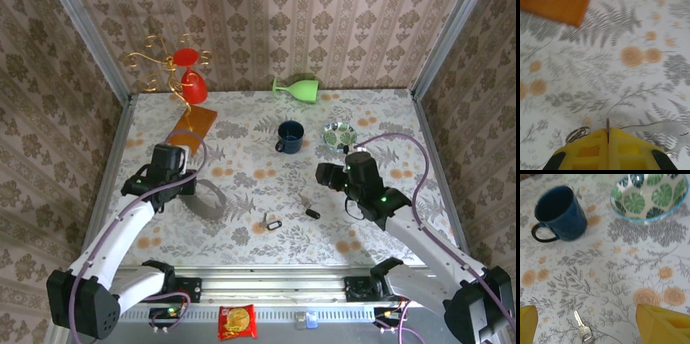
> The distance from the gripper fingertips to the silver key near <582, 328> is what (cm)?
17.1 centimetres away.
